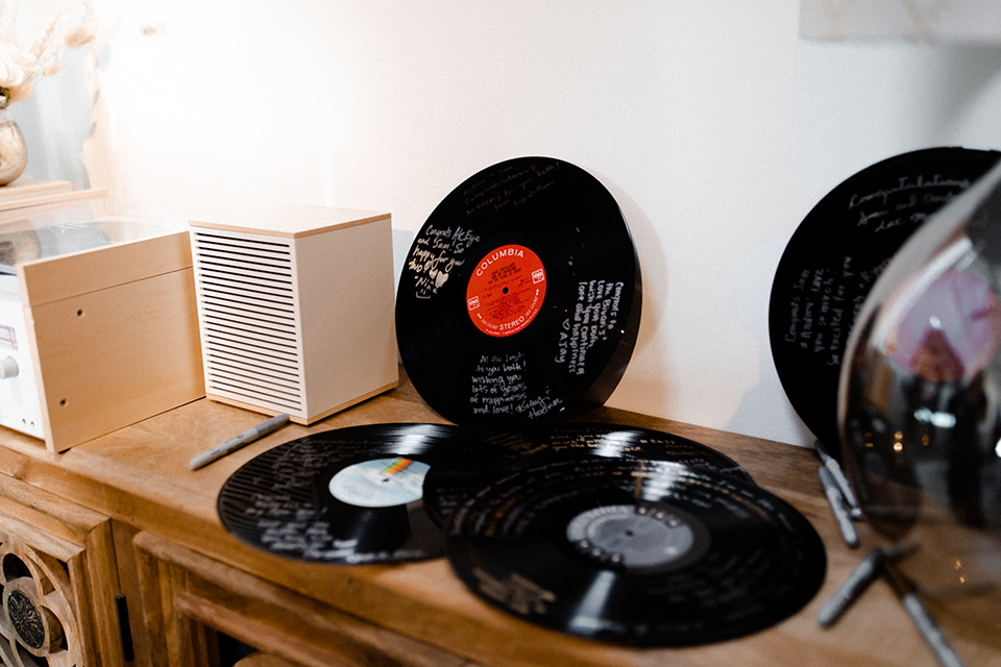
In this photo, does the black vinyl record near x=637, y=551 lie less than 160 centimeters from the point the shot was taken from?
a) Yes
b) No
a

From where this photo was taken, how far away is the silver pen near x=238, y=441?
a) 372.5 centimeters
b) 202.2 centimeters
c) 109.8 centimeters
d) 59.6 centimeters
c

Less than 68 centimeters from the camera: is that where the spot at x=455, y=398 is?
a) Yes
b) No
b

Roughly how far is the silver pen near x=238, y=441 from the black vinyl record near x=637, y=551 in the actual scene?
a) 60.1 centimeters
b) 42.2 centimeters
b

how far apart the white speaker near x=296, y=307 and the spot at x=316, y=396
a) 9.7 centimeters
b) 3.4 centimeters
c) 5.8 centimeters
d) 2.0 centimeters
a

Estimate how far from the lens the spot at x=704, y=150 is.
a) 109.4 centimeters
b) 63.9 centimeters
c) 187.3 centimeters
a

How far off is the spot at x=442, y=254 from whoever took this picture?
a) 228.3 centimeters
b) 60.3 centimeters
c) 444.5 centimeters
d) 117.3 centimeters
d

Work out how far the white speaker is from the camera's viewpoint.
a) 111.2 centimeters
b) 58.9 centimeters
a

